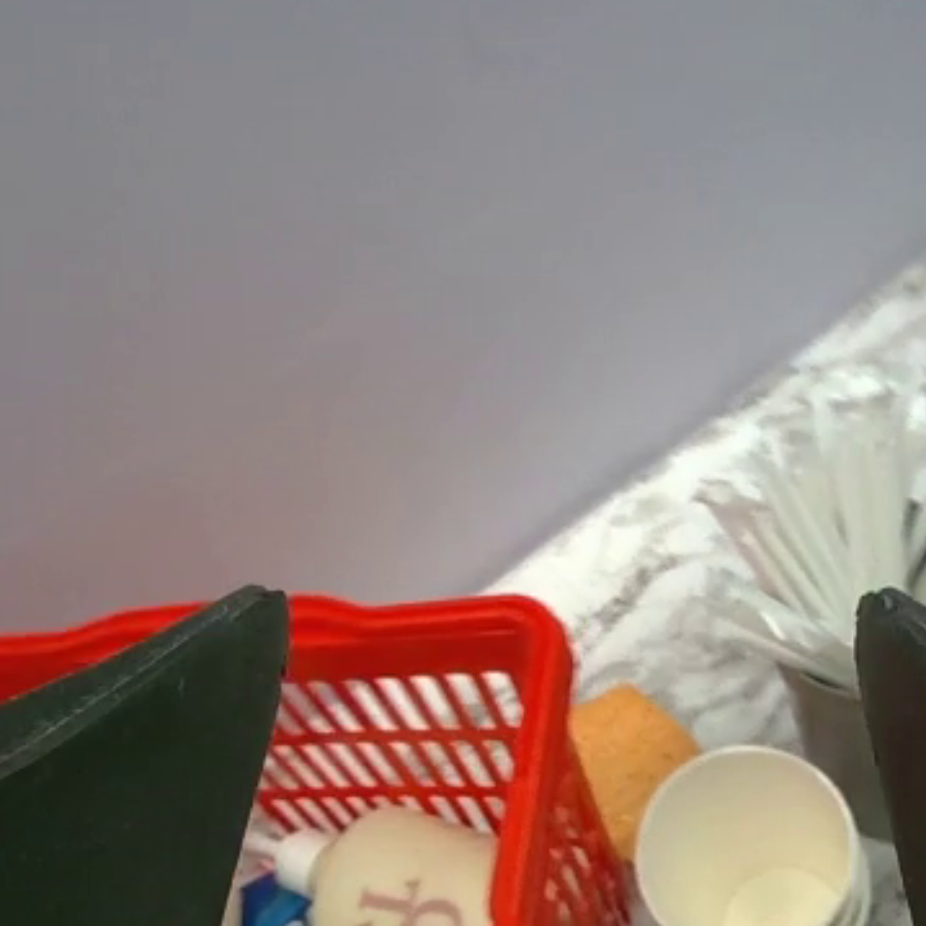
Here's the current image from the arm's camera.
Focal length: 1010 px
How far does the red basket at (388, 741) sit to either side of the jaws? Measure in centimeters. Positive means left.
+9.3
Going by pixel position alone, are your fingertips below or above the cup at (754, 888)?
above
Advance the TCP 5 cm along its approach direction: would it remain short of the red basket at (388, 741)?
yep
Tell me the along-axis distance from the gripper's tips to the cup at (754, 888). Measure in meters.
0.080
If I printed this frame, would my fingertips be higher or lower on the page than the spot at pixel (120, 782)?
higher
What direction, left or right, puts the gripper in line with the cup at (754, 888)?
right
